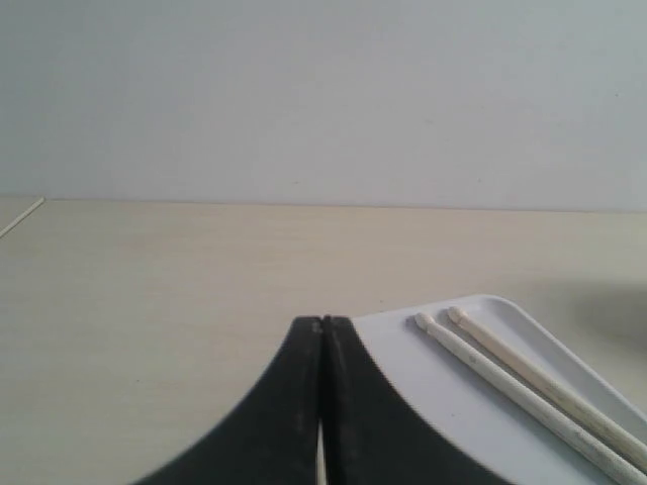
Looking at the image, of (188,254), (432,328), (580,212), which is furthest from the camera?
(580,212)

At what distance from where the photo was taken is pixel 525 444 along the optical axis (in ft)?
1.12

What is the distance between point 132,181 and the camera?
636 mm

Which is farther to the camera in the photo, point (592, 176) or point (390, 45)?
point (592, 176)

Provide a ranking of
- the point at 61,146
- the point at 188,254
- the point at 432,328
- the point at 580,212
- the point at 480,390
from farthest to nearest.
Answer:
the point at 580,212 → the point at 61,146 → the point at 188,254 → the point at 432,328 → the point at 480,390

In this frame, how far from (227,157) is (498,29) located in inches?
13.67

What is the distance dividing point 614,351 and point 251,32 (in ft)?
1.55

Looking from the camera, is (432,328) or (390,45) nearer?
(432,328)

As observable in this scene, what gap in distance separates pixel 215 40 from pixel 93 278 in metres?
0.28

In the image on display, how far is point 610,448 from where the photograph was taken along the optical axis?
0.34 metres

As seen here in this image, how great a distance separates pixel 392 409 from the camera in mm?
78

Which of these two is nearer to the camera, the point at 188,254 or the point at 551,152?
the point at 188,254

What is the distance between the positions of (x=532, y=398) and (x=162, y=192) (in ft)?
1.58

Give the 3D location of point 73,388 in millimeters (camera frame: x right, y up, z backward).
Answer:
(-183, -124, -370)

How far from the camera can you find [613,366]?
1.358 ft

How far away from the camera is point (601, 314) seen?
48.0 centimetres

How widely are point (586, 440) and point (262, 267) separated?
12.62 inches

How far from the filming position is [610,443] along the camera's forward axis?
0.34 metres

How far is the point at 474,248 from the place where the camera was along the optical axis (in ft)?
1.93

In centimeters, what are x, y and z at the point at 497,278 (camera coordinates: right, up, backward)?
(18.7, -6.2, -53.1)

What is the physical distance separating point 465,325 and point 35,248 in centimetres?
45.7

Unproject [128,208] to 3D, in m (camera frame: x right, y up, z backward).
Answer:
(-0.248, 0.015, -0.644)

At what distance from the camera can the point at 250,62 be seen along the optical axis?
564mm
